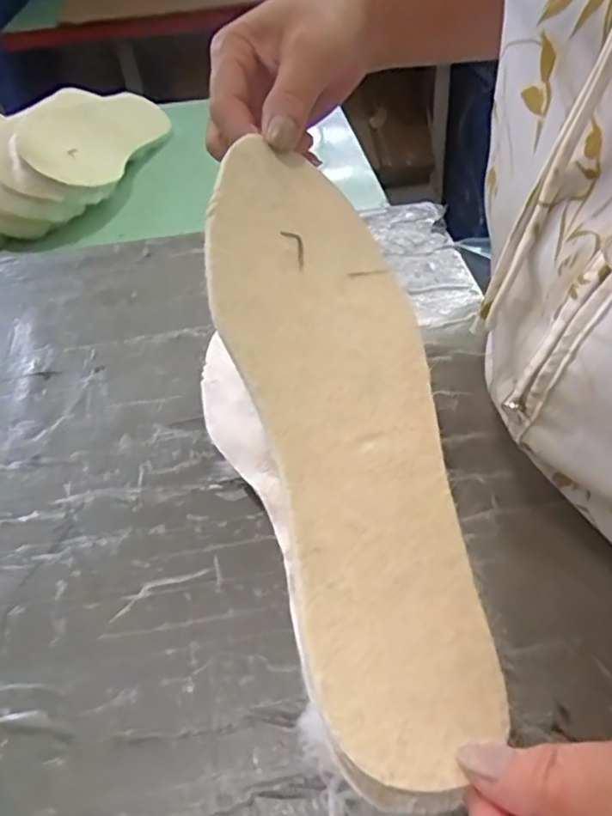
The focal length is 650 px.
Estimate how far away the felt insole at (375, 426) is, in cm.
27.1
